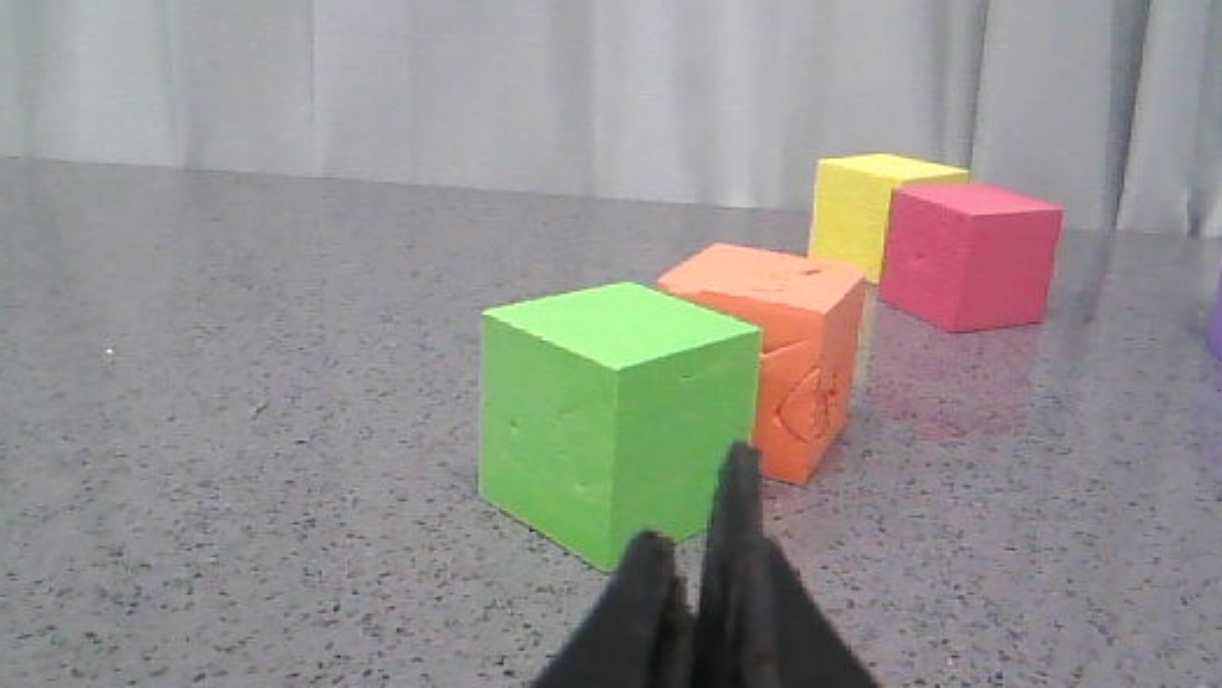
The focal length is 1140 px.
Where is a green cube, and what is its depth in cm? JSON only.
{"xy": [616, 385], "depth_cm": 30.3}
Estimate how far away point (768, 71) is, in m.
0.768
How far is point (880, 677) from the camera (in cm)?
28.5
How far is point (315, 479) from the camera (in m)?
0.361
